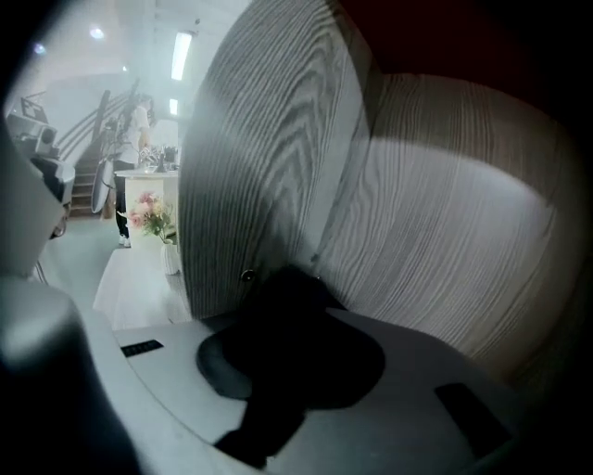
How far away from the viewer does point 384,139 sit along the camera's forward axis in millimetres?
101

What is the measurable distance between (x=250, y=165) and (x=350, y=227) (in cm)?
11.0

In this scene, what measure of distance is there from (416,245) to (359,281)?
0.207 ft

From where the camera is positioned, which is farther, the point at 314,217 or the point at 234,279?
the point at 314,217

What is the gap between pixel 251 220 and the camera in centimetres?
6.5

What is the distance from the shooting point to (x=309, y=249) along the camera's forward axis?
0.114 m

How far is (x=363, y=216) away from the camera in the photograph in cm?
12.4

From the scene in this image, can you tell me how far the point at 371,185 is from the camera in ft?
0.382

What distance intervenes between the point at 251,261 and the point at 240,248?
1.2 centimetres

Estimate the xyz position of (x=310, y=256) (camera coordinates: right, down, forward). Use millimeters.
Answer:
(12, 18, 121)

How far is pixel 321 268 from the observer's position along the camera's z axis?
149 millimetres

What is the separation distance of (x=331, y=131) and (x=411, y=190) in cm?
8.0

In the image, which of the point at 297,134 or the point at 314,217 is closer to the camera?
the point at 297,134

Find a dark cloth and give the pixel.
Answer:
[286, 340]

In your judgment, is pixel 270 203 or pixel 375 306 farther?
pixel 375 306

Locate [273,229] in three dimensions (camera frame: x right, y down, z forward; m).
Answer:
(-0.013, -0.003, 0.078)

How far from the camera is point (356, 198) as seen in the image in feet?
0.419

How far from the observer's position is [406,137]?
88 millimetres
